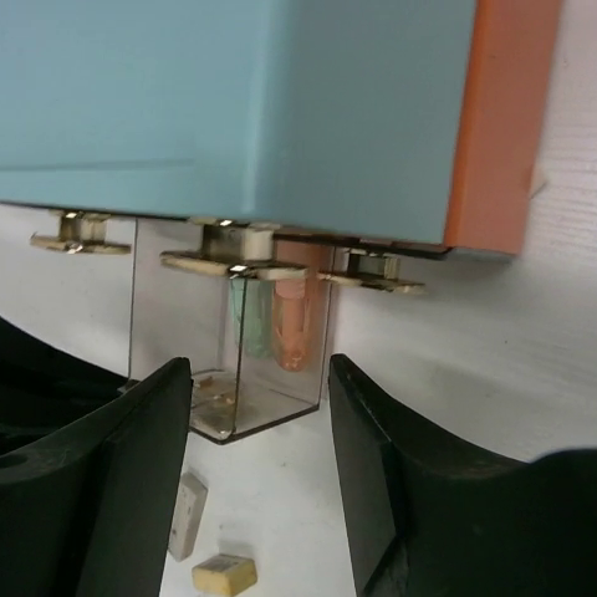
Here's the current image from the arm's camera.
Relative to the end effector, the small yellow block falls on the left.
